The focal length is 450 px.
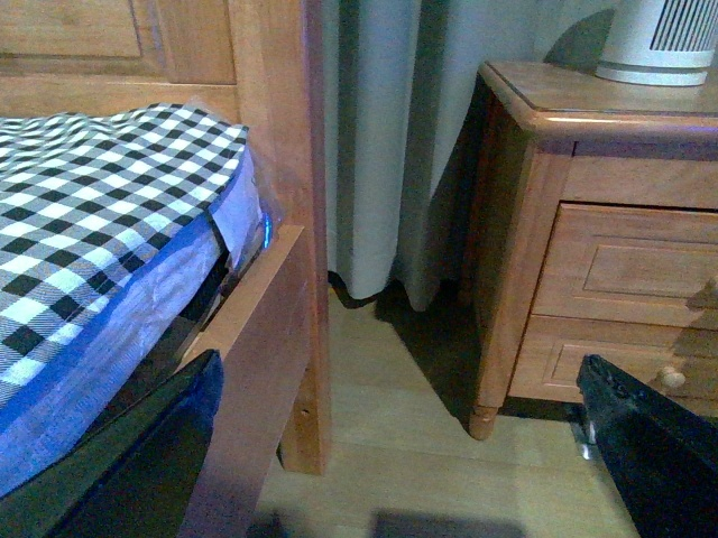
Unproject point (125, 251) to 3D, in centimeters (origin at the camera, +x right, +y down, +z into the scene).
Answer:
(-11.1, -1.1, 21.2)

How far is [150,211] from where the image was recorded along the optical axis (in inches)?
9.58

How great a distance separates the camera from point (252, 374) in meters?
0.300

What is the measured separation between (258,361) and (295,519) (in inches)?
14.56

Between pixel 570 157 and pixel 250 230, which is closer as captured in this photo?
pixel 250 230

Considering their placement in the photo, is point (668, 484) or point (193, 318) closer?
point (668, 484)

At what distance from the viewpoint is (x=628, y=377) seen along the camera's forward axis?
0.089 metres

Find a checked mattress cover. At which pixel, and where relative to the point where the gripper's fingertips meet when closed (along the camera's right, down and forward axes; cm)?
[102,214], offset (-14.0, -5.3, 12.6)

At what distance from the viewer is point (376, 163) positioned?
2.566 feet

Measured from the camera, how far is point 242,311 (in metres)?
0.296

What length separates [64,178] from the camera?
24.9 cm

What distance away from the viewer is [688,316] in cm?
49.9

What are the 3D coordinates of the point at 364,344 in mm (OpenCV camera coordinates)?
(10, 131, 850)

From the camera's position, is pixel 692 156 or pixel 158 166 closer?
pixel 158 166

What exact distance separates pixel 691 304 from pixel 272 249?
459 mm

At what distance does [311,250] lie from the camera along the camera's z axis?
0.432 meters

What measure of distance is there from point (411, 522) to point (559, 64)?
0.696m

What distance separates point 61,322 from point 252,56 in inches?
9.95
